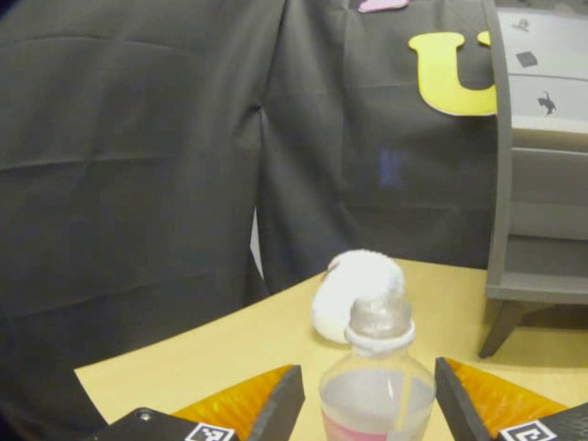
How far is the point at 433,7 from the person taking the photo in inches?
25.40

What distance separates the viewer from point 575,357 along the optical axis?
23.8 cm

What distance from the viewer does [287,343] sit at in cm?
42.8

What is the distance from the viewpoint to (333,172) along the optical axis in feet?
2.883

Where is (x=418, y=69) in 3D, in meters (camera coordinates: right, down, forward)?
(0.316, -0.480, 0.679)

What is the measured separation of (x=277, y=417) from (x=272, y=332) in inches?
15.00

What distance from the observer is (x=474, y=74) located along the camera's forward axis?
59.4cm

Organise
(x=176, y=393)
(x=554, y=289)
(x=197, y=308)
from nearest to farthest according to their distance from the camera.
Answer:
1. (x=554, y=289)
2. (x=176, y=393)
3. (x=197, y=308)

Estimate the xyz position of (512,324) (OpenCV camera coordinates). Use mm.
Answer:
(266, 156, 285)

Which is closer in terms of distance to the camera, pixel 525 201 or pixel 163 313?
pixel 525 201

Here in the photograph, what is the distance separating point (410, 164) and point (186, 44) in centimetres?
79.3

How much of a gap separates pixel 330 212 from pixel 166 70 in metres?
0.709

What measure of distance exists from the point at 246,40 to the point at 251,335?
1009mm

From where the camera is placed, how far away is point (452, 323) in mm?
426

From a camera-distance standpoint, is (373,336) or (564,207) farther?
(564,207)

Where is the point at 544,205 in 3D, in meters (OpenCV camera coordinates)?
(0.443, -0.031, 0.402)

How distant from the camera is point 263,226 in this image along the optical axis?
1054 millimetres

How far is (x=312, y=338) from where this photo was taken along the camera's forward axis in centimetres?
43.9

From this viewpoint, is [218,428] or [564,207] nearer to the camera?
[218,428]

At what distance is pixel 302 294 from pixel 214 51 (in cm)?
85.8

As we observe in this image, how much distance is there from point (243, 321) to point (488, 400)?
469 mm

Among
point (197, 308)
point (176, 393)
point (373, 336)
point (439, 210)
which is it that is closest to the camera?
point (373, 336)

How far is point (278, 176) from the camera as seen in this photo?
0.988 meters
